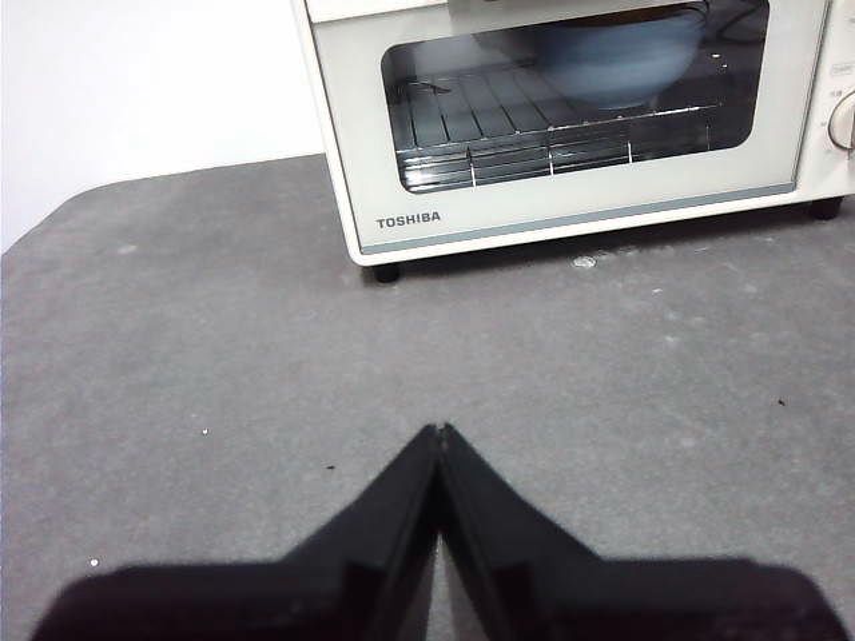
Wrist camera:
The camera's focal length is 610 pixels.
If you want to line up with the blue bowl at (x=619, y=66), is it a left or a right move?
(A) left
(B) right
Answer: (B)
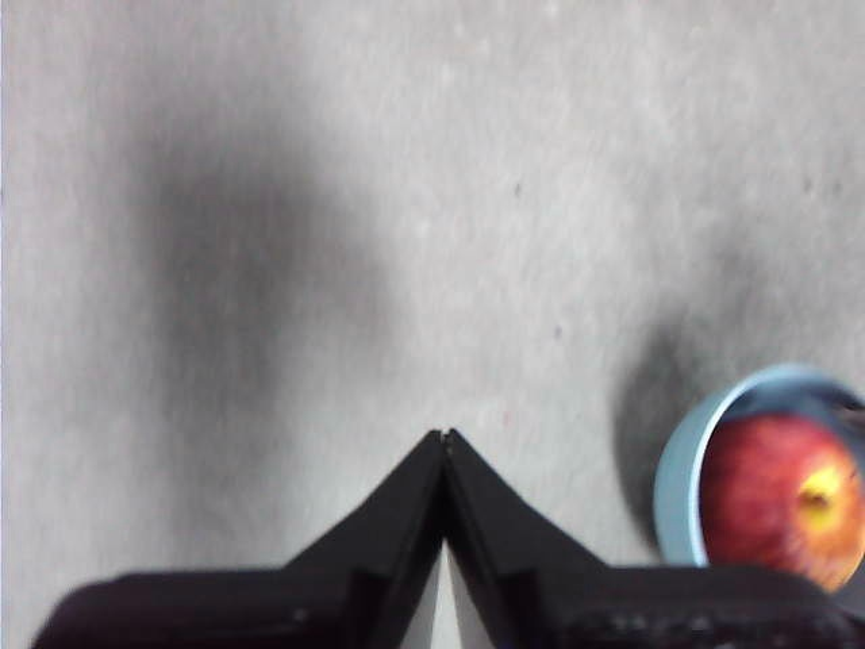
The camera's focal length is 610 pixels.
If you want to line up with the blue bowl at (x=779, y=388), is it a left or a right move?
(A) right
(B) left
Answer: (A)
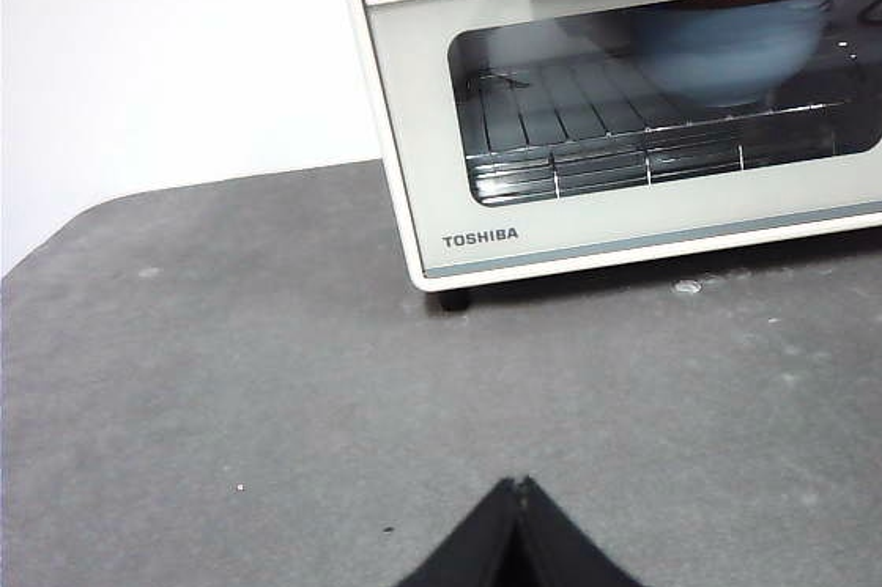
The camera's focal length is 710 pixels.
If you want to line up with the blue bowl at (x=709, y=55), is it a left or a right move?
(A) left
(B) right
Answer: (B)
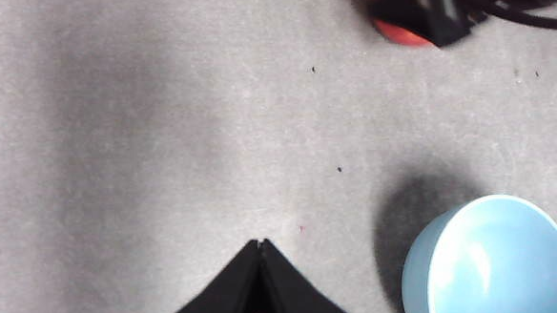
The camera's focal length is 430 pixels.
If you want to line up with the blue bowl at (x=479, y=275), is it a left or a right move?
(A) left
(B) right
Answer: (B)
